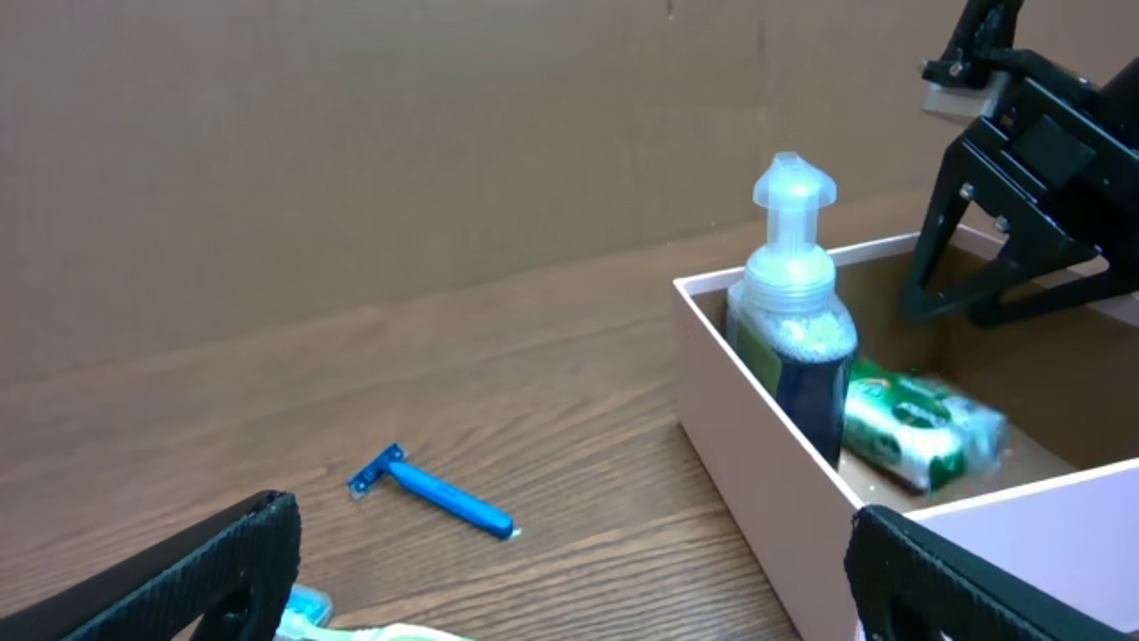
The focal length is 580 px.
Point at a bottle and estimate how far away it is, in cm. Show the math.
Position in the image: (792, 337)
Endpoints: (728, 309), (846, 309)
Size in the image = 846 - 728 = 118 px
Physical size: about 5.7 cm
Distance = focal length * physical size / size in the image = 580 * 5.7 / 118 = 28.0 cm
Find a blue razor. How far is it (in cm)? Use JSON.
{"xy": [492, 519], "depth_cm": 31.4}
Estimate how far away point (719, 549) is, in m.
0.291
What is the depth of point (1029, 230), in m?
0.218
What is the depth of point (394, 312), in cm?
58.0
